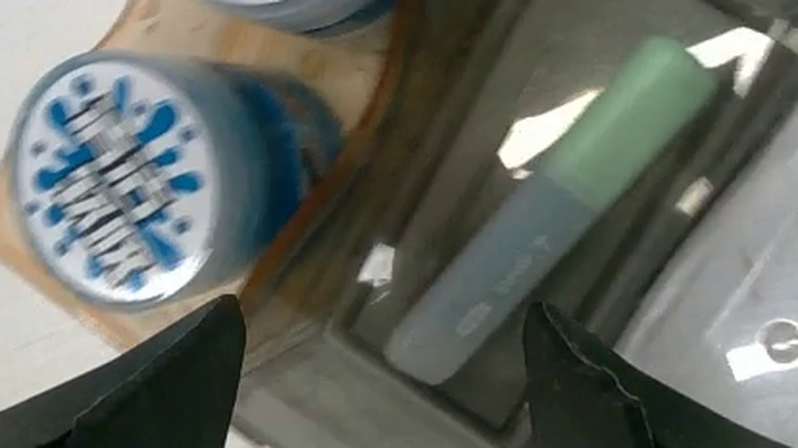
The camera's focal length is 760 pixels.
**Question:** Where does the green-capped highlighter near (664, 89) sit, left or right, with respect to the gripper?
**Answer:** right

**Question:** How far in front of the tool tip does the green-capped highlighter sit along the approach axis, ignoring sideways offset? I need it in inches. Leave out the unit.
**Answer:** 2.4

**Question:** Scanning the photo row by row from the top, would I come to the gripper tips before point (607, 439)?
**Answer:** yes

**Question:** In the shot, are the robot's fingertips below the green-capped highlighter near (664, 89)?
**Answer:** yes

